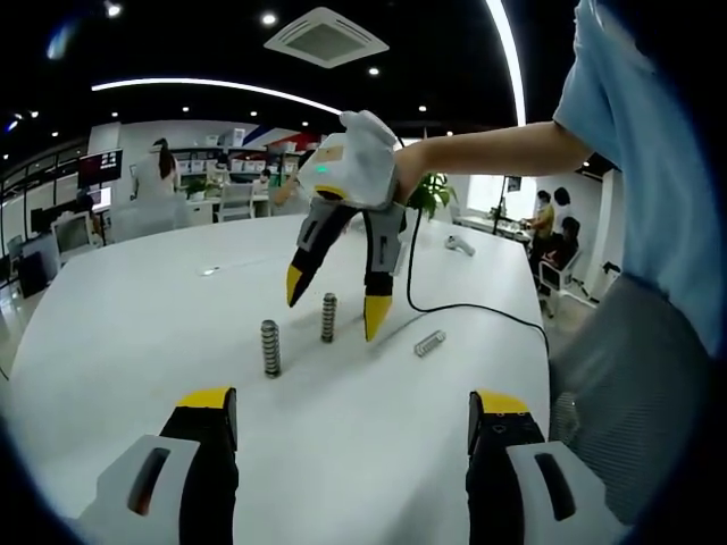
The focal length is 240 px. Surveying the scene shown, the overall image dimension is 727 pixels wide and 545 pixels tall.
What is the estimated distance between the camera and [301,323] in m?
0.299

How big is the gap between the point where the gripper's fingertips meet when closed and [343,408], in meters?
0.084

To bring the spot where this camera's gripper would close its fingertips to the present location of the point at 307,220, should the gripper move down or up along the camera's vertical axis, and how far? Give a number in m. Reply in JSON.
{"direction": "up", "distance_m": 0.124}

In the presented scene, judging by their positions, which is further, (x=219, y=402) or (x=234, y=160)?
(x=234, y=160)

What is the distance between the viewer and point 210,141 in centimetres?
404.6

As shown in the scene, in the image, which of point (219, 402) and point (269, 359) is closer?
point (219, 402)

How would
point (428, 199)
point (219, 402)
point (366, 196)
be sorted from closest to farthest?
point (219, 402) → point (366, 196) → point (428, 199)

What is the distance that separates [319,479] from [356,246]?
63.0 centimetres

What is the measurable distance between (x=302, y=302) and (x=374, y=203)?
0.680 ft

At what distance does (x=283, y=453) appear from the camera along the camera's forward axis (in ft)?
0.437

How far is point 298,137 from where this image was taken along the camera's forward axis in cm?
553.7

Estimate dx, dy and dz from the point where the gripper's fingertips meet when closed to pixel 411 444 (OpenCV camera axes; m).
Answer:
(0.039, 0.068, 0.035)

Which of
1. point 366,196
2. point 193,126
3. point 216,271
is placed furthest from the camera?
point 193,126

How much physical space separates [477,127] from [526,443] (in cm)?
532.7

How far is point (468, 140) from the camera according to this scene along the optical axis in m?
0.210

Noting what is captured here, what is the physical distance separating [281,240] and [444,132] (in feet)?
17.419

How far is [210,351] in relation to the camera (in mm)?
219

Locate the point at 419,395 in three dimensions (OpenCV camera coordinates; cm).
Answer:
(6.0, 10.8, 20.1)

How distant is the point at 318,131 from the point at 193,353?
7.014 metres

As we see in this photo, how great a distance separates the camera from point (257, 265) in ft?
1.577

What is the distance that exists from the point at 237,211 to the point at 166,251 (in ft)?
8.342

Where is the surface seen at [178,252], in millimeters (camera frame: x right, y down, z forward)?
(-480, -77, 517)

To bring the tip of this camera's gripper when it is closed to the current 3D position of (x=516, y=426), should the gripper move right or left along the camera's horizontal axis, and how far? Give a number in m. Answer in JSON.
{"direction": "right", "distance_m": 0.058}

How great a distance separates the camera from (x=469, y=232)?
56.97 inches

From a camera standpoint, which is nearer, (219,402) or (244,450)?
(219,402)

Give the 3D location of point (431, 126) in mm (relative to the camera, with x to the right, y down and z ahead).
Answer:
(1650, -3405, 4297)

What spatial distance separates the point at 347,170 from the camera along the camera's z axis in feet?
0.540
